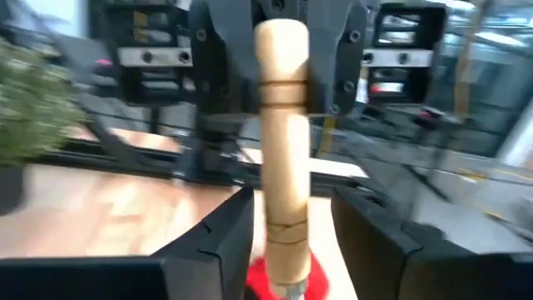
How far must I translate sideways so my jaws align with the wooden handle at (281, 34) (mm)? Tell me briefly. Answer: 7 mm to the left, more or less.
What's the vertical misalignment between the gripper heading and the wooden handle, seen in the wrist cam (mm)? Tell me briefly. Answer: Looks like 60 mm up.
